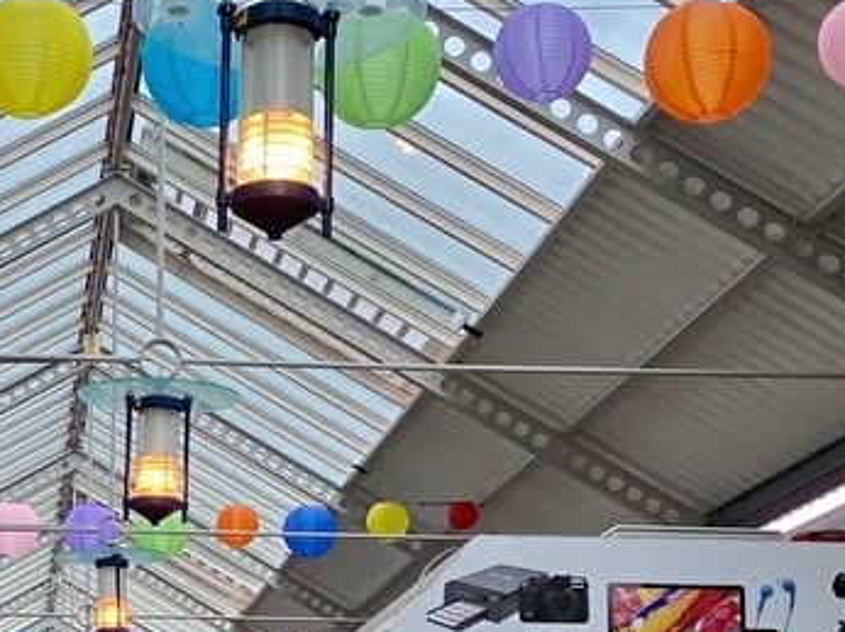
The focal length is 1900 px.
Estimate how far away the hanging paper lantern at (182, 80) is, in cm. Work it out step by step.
Opposite edges: (198, 21), (198, 130)
Physical size ~ 27.0 cm
Size in the image = 130 - 21 = 109 px
Distance from the camera = focal length * physical size / size in the image = 1900 * 27.0 / 109 = 470.6 cm
